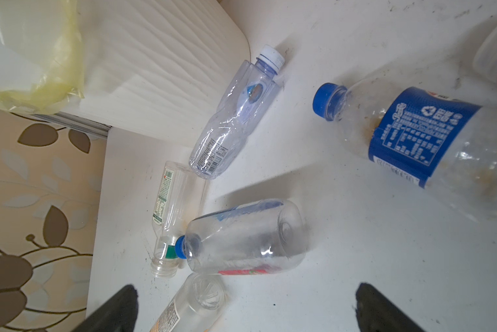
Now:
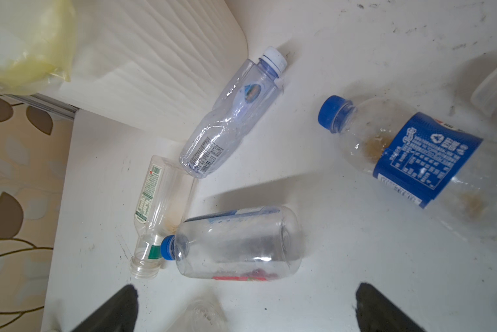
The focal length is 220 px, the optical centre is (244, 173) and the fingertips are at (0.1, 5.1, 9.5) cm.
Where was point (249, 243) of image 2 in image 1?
[250, 237]
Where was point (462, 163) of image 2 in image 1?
[456, 133]
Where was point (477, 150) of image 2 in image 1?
[473, 117]
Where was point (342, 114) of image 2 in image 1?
[335, 99]
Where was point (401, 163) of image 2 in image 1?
[392, 141]
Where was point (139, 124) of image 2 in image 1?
[154, 134]
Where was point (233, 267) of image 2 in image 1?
[236, 262]
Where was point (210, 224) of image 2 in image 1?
[214, 221]
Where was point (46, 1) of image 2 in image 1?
[58, 30]
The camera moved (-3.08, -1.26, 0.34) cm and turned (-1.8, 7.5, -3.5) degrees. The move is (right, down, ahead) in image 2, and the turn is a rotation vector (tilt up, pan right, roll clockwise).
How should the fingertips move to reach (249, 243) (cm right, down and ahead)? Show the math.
In image 1: (250, 237)
Lens distortion: small
Without the rotation = (250, 237) rotated by (1.8, -7.5, 3.5) degrees = (217, 229)
Parallax in x = 217 − 249 = -32 px
Pixels from centre = 217 − 244 = -27 px
Depth = (focal length × move right − pixels from centre × move ahead) ÷ parallax = (220 × (-3.08) − (-27) × 0.34) ÷ (-32) = (-677.6 − (-9.18)) ÷ (-32) = -668.42 ÷ (-32) = 20.9 cm
Right of the camera ≈ 0.4 cm
Down from the camera ≈ 6.2 cm
Offset = (right, down, depth) − fingertips = (0.4, 6.2, 20.9) − (0.1, 5.1, 9.5) = (0.3, 1.1, 11.4) cm
Between the fingers? no
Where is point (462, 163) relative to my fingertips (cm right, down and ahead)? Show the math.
In image 1: (456, 133)
Lens distortion: small
Without the rotation = (456, 133) rotated by (1.8, -7.5, 3.5) degrees = (409, 141)
Parallax in x = 409 − 462 = -53 px
Pixels from centre = 409 − 244 = 165 px
Depth = (focal length × move right − pixels from centre × move ahead) ÷ parallax = (220 × (-3.08) − 165 × 0.34) ÷ (-53) = (-677.6 − 56.1) ÷ (-53) = -733.7 ÷ (-53) = 13.8 cm
Right of the camera = (x − centre x) × depth ÷ focal length = (462 − 244) × 13.8 ÷ 220 = 13.7 cm
Down from the camera = (y − centre y) × depth ÷ focal length = (163 − 173) × 13.8 ÷ 220 = -0.6 cm
Offset = (right, down, depth) − fingertips = (13.7, -0.6, 13.8) − (0.1, 5.1, 9.5) = (13.6, -5.7, 4.3) cm
Between the fingers? no
